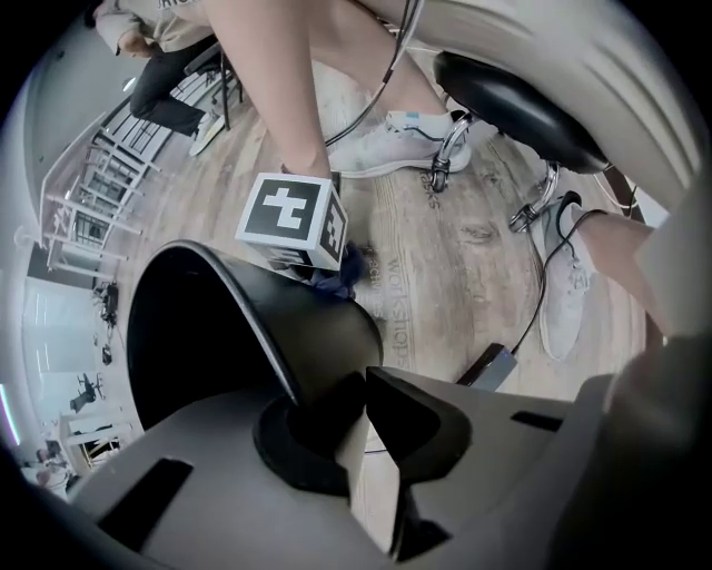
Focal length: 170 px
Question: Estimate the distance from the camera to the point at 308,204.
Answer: 12.1 cm

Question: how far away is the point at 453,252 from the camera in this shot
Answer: 28.2 cm

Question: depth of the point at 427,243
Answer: 29.3 cm

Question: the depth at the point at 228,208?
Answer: 41.4 cm

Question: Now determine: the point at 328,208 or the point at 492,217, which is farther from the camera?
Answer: the point at 492,217

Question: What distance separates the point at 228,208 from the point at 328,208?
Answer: 49.3 cm

